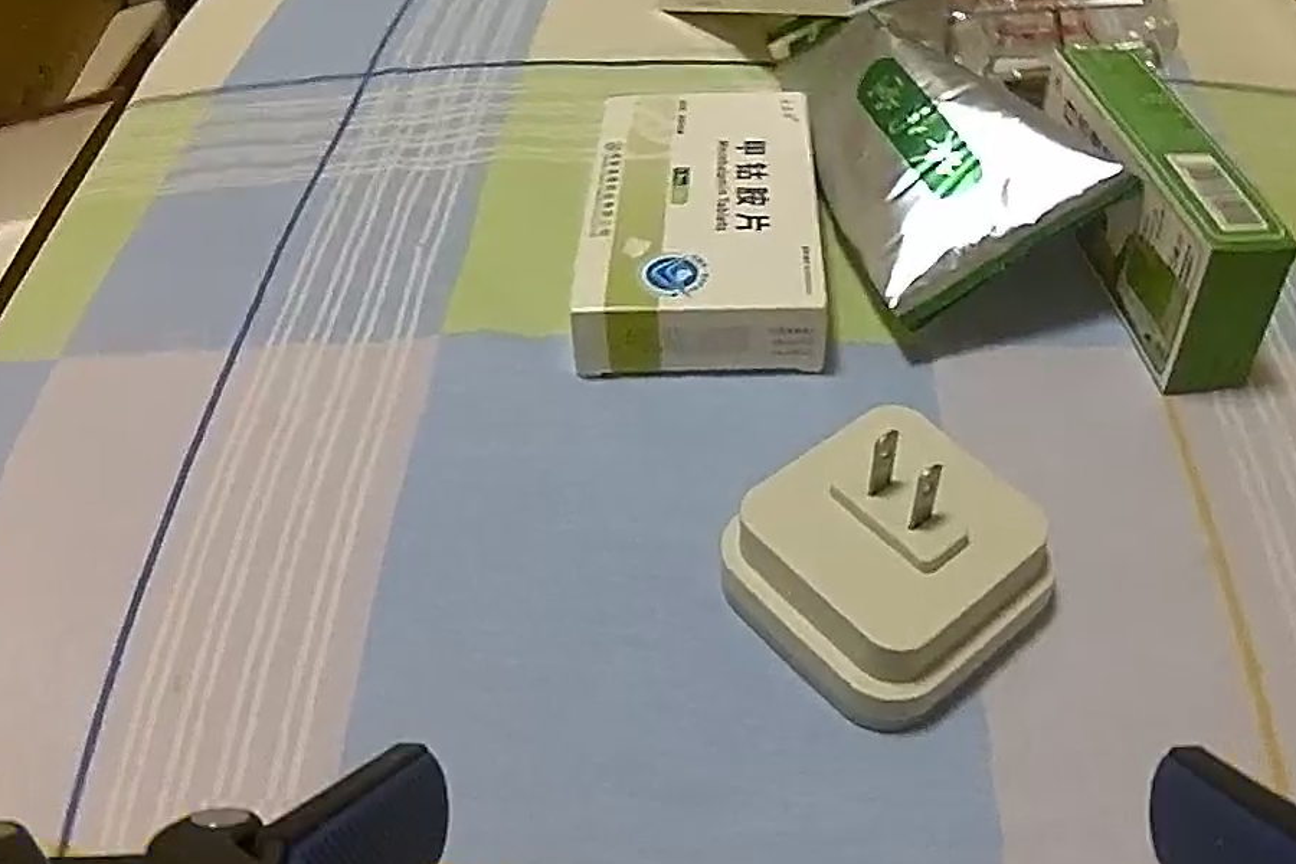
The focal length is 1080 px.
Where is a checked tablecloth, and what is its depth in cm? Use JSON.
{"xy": [104, 501], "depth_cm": 27.0}
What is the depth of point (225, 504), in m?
0.27
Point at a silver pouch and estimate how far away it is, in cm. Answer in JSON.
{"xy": [954, 170], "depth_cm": 31.4}
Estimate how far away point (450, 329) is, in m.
0.32
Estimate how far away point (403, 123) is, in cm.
39.0
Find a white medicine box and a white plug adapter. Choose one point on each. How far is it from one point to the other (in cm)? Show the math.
White medicine box: pixel (702, 242), depth: about 30.6 cm
White plug adapter: pixel (889, 581), depth: about 23.2 cm
Difference in the image plane: about 10.4 cm
Depth difference = 30.6 - 23.2 = 7.4 cm
Straight-line distance = sqrt(difference in the image plane^2 + depth difference^2) = sqrt(10.4^2 + 7.4^2) = 12.8 cm
